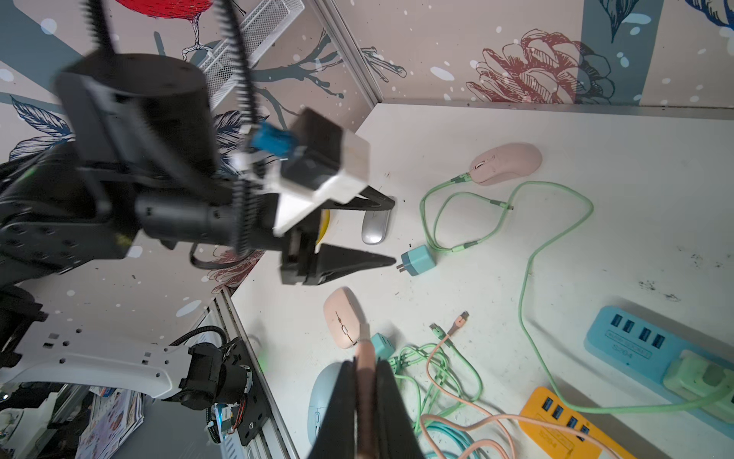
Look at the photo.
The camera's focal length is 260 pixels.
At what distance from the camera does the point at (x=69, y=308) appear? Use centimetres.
57.3

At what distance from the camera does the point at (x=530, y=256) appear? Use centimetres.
37.4

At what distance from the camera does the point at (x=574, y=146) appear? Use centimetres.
41.8

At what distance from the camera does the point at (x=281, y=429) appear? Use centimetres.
44.8

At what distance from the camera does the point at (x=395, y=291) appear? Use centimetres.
46.2

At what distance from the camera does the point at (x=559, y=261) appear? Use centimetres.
35.1

